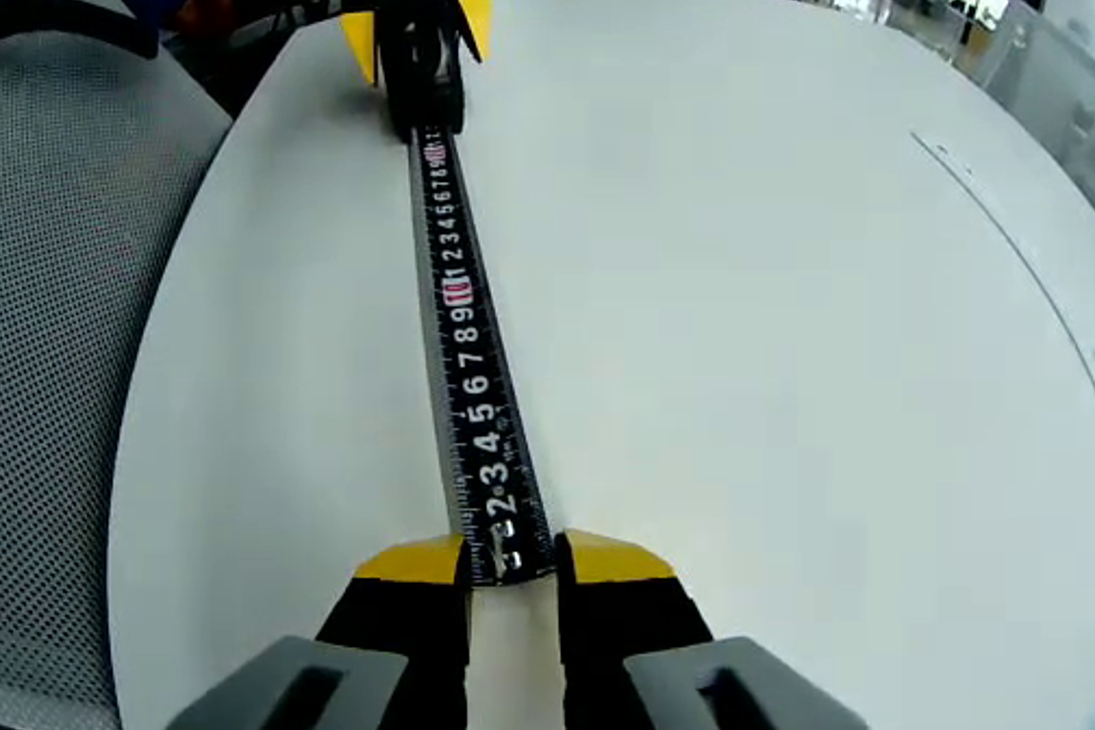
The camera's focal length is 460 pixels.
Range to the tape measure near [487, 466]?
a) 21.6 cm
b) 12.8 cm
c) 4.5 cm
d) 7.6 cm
b

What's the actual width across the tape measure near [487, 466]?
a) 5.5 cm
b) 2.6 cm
b

